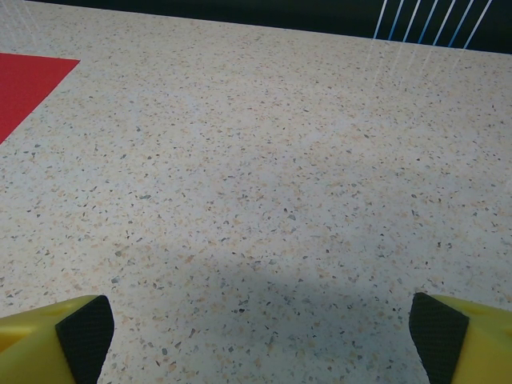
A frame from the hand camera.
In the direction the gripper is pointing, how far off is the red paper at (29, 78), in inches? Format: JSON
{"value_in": 10.1}
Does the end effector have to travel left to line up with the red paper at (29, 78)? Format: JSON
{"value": true}
